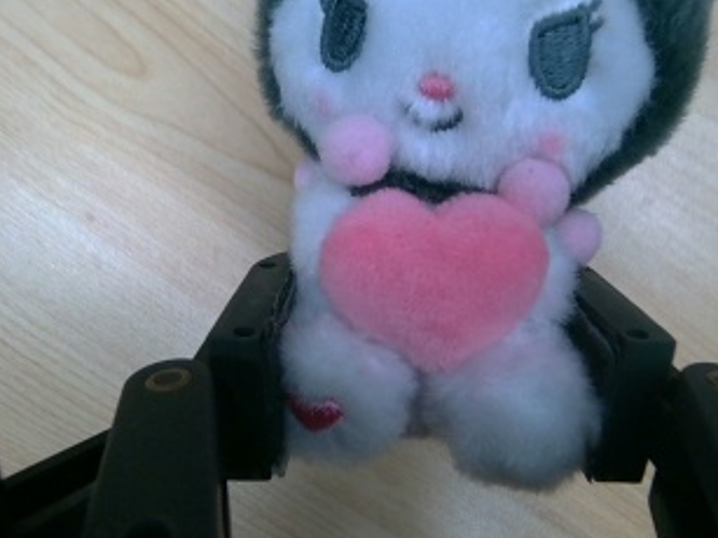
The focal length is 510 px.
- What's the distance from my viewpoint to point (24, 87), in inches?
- About 5.4in.
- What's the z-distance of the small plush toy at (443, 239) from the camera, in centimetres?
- About 6.2cm.
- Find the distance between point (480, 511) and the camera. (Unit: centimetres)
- About 14.3cm.
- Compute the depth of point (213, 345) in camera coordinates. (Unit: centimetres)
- About 6.9cm.
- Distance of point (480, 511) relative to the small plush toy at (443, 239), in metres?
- About 0.112m.
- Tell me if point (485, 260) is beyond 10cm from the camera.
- Nope.
